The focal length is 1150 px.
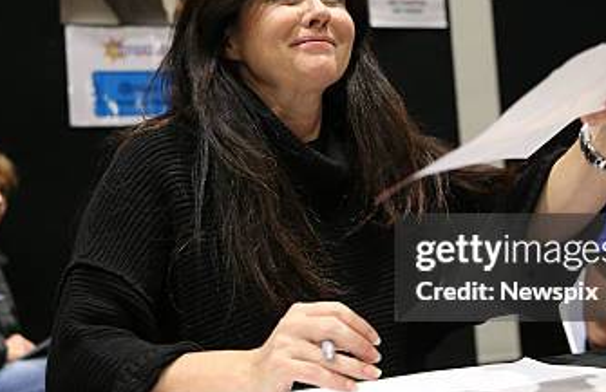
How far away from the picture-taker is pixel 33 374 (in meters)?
3.42

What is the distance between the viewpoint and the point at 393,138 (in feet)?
5.98

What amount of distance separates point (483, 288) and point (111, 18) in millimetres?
2585

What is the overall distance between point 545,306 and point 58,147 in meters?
2.53

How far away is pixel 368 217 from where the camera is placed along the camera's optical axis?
171cm

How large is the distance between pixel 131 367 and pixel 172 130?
473mm

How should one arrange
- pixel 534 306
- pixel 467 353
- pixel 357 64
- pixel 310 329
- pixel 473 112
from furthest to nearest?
pixel 473 112, pixel 467 353, pixel 357 64, pixel 534 306, pixel 310 329

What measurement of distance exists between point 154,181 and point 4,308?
2144 millimetres

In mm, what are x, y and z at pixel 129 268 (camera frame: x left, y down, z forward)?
(228, 95, 1511)

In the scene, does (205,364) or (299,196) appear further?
(299,196)

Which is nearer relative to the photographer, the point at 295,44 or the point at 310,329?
the point at 310,329

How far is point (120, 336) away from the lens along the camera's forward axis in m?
1.39

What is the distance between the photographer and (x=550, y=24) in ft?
15.4

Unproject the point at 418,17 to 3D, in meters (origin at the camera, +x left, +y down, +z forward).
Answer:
(-0.42, -0.65, 4.12)

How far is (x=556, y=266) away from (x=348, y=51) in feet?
1.95

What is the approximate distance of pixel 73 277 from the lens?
149 centimetres

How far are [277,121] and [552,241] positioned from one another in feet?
1.51

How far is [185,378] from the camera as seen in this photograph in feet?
4.05

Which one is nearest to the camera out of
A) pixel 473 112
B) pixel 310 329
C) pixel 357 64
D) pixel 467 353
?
pixel 310 329

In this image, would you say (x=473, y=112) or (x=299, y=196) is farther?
(x=473, y=112)

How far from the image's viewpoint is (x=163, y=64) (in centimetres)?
187

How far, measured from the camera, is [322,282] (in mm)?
1618

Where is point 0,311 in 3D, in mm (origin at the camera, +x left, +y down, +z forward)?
(941, 360, 3580)
